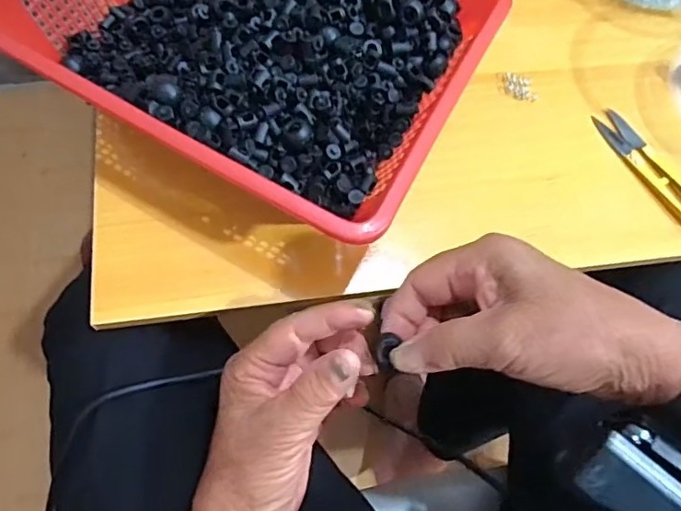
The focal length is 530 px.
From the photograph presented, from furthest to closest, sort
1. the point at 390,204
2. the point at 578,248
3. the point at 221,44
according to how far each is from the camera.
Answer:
the point at 578,248 → the point at 221,44 → the point at 390,204

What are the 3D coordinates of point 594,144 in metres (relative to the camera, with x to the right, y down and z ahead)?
(0.192, -0.087, 0.416)

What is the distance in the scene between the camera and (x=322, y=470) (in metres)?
0.379

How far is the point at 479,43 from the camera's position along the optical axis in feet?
1.096

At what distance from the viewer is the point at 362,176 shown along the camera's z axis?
12.99 inches

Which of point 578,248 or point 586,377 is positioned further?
point 578,248

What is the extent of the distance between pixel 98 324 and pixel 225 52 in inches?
7.36

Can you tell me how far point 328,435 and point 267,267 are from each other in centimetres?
54.2

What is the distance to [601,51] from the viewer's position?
45.1 centimetres

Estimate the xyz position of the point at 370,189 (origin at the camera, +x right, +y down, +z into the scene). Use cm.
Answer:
(1.7, -4.1, 32.4)

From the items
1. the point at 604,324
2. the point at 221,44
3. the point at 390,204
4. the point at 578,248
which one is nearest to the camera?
the point at 604,324

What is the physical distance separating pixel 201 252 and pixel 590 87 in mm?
335

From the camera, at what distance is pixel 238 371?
302 millimetres

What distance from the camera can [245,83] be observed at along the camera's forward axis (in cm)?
30.9

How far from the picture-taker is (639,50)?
0.456m

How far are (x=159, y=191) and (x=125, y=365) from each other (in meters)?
0.115

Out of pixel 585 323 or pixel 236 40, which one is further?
pixel 236 40

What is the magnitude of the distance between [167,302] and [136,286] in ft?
0.074

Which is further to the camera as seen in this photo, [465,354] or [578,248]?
[578,248]

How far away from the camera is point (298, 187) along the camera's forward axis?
12.33 inches

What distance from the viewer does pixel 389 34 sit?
1.180 ft

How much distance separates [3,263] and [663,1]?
3.084 feet

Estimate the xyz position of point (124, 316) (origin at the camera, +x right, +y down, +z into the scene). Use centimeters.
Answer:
(-13.5, 3.7, 32.8)
